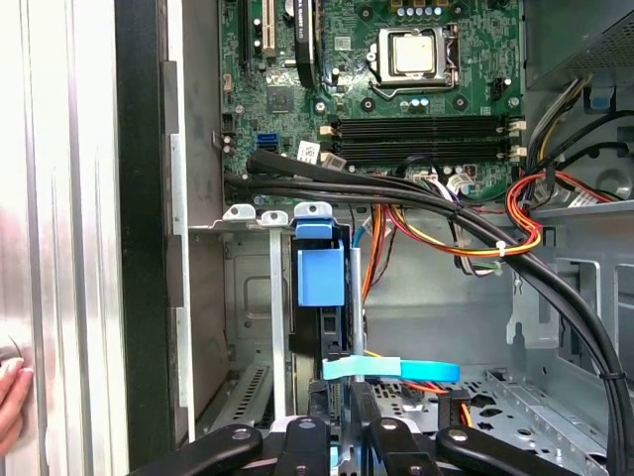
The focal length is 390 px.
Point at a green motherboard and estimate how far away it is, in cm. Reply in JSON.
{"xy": [264, 99], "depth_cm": 32.1}
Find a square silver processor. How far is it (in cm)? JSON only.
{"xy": [412, 52], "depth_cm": 31.3}
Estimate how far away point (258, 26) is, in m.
0.314
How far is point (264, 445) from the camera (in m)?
0.104
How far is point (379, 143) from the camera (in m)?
0.315
